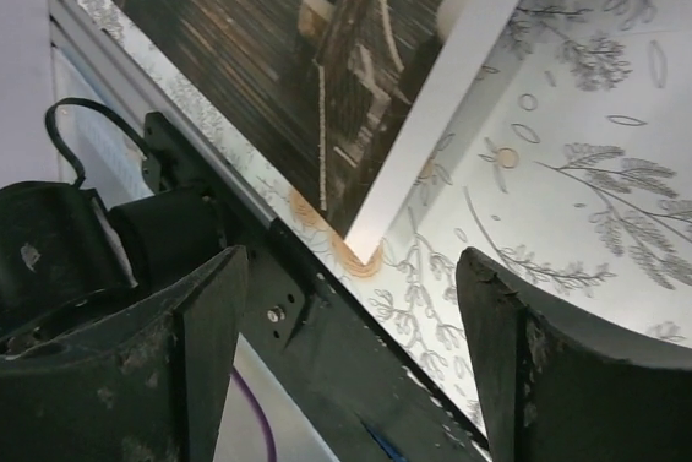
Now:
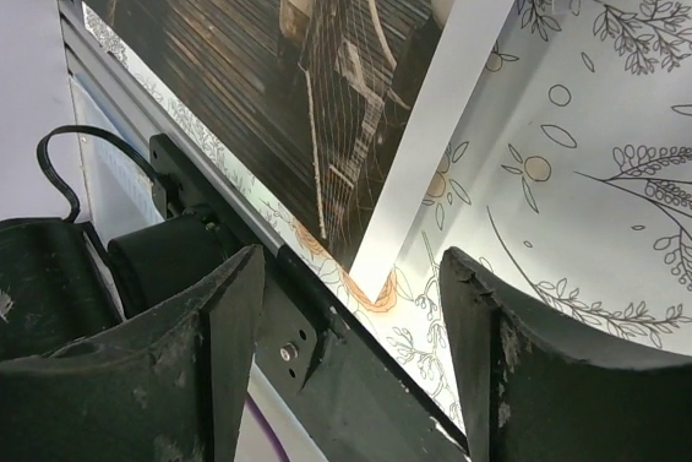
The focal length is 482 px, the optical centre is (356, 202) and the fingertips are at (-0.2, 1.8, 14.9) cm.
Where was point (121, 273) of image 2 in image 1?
[126, 237]
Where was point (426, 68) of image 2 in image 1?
[427, 73]
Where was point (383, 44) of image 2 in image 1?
[393, 51]
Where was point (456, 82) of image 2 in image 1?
[451, 87]
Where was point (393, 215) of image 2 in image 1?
[389, 191]
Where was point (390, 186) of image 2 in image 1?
[387, 167]
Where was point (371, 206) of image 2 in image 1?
[369, 183]
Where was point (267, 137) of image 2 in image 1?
[276, 120]
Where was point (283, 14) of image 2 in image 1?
[303, 16]
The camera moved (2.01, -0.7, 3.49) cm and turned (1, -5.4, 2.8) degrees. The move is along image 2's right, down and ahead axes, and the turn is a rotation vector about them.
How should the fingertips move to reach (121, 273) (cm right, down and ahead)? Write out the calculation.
Match in image 1: (126, 237)
Lens distortion: small
Without the rotation = (126, 237) rotated by (-1, 5.4, -2.8) degrees = (181, 254)
Shift in x = 181 - 121 = 60 px
Pixels from centre = 181 - 356 = -175 px
Depth = (focal length * move right - pixels from centre * move ahead) / shift = (482 * 2.01 - (-175) * 3.49) / 60 = (968.82 - (-610.75)) / 60 = 1579.57 / 60 = 26.3 cm
Right of the camera = (x - centre x) * depth / focal length = (121 - 356) * 26.3 / 482 = -12.8 cm
Down from the camera = (y - centre y) * depth / focal length = (273 - 202) * 26.3 / 482 = 3.9 cm
Offset = (right, down, depth) - fingertips = (-12.8, 3.9, 26.3) - (-0.2, 1.8, 14.9) = (-12.6, 2.1, 11.4) cm
Between the fingers? no
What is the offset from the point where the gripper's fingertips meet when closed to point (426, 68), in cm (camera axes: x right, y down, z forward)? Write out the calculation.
Match in image 1: (427, 73)
Lens distortion: small
Without the rotation = (427, 73) rotated by (-1, 5.4, -2.8) degrees = (467, 75)
Shift in x = 467 - 426 = 41 px
Pixels from centre = 467 - 356 = 111 px
Depth = (focal length * move right - pixels from centre * move ahead) / shift = (482 * 2.01 - 111 * 3.49) / 41 = (968.82 - 387.39) / 41 = 581.43 / 41 = 14.2 cm
Right of the camera = (x - centre x) * depth / focal length = (426 - 356) * 14.2 / 482 = 2.1 cm
Down from the camera = (y - centre y) * depth / focal length = (68 - 202) * 14.2 / 482 = -3.9 cm
Offset = (right, down, depth) - fingertips = (2.1, -3.9, 14.2) - (-0.2, 1.8, 14.9) = (2.3, -5.7, -0.7) cm
Between the fingers? no
